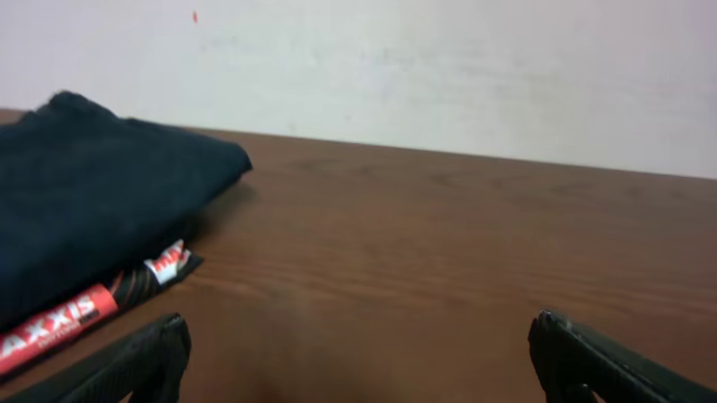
With 41 cm more along my pointing direction, would I still be short of the navy garment located at [110, 178]? Return a boolean.
=> False
quick check: the navy garment located at [110, 178] left or right of the tool tip
=> left
